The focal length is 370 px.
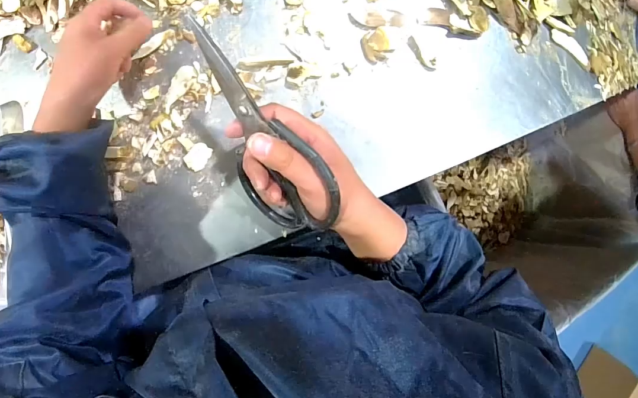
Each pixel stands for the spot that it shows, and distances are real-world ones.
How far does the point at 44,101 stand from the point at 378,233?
0.305m

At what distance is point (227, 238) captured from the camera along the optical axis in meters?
0.362

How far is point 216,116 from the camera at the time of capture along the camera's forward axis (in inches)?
13.67

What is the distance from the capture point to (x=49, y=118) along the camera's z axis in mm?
217

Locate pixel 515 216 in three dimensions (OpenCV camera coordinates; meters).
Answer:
(0.570, 0.037, 0.938)

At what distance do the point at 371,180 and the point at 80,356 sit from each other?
0.319 m

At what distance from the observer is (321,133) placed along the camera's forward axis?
11.72 inches

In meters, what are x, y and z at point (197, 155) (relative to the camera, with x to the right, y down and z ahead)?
(-0.118, -0.044, 0.343)

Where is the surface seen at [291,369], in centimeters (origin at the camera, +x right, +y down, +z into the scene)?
(-1.2, 9.3, 18.4)

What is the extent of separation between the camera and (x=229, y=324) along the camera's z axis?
0.688 ft

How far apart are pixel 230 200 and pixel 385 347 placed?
0.221 m

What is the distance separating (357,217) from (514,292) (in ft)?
0.617

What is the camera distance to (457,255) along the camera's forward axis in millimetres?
354

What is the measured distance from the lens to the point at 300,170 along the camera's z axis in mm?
277

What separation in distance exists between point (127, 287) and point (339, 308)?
0.661 feet

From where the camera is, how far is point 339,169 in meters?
0.291

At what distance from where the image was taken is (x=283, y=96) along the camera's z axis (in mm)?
352
